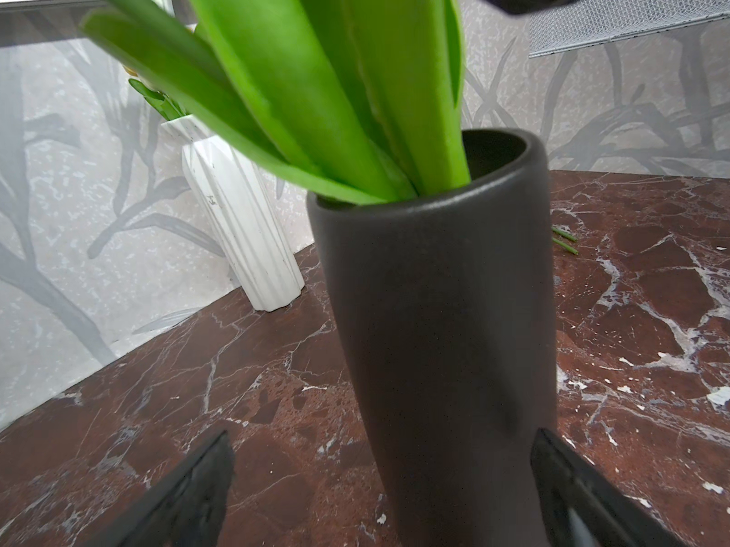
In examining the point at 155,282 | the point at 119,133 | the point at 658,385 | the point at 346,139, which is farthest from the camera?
the point at 155,282

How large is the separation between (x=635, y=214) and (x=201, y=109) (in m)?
0.54

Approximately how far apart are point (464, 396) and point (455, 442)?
0.70 inches

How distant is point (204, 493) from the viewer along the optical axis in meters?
0.08

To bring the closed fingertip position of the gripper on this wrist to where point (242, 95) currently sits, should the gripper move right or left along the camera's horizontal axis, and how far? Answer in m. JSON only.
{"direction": "left", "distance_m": 0.029}

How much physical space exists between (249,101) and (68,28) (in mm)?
517

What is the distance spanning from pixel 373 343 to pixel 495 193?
0.156 feet

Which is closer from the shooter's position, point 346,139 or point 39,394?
point 346,139

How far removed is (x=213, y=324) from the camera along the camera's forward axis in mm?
463

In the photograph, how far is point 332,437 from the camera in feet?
0.88

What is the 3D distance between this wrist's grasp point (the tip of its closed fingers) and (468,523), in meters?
0.05

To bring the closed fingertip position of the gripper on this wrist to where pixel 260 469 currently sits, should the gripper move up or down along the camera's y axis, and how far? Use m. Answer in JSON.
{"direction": "down", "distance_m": 0.104}

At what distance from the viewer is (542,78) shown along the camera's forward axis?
0.59 m

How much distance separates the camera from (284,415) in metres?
0.30

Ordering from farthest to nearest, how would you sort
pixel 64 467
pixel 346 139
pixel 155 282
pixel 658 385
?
pixel 155 282 > pixel 64 467 > pixel 658 385 > pixel 346 139

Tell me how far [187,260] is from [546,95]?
0.74 metres

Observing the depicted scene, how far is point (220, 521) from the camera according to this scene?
0.292 feet

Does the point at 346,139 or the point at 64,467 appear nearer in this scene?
the point at 346,139

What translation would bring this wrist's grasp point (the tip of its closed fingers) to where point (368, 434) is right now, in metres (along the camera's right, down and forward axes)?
(-0.003, 0.006, 0.022)

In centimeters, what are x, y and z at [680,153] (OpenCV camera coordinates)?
(53.5, -19.0, 48.5)

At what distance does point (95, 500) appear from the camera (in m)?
0.28

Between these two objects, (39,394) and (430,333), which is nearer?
(430,333)

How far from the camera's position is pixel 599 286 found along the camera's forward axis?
0.32 metres

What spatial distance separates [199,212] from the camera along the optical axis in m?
0.52

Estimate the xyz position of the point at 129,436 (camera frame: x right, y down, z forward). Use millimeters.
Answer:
(-244, 159, 334)

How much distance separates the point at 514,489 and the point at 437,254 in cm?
8.5

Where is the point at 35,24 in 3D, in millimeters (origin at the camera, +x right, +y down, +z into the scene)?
(-370, -263, 368)
